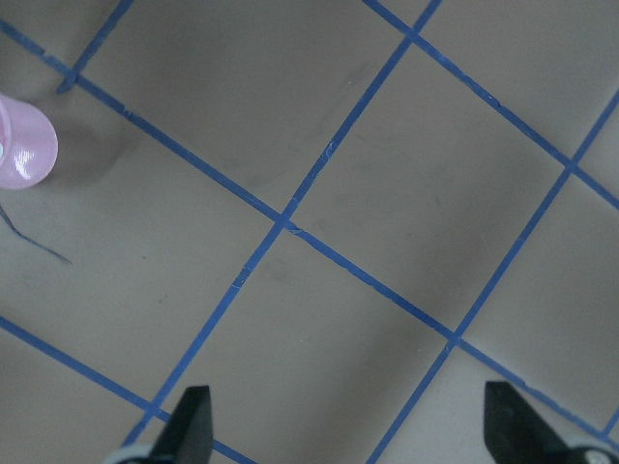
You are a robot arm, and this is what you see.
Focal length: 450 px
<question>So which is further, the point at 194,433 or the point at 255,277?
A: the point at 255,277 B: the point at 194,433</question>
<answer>A</answer>
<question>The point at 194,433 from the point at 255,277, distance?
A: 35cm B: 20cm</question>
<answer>A</answer>
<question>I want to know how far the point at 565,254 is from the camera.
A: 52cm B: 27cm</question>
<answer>A</answer>
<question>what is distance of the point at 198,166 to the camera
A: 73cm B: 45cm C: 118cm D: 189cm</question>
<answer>B</answer>
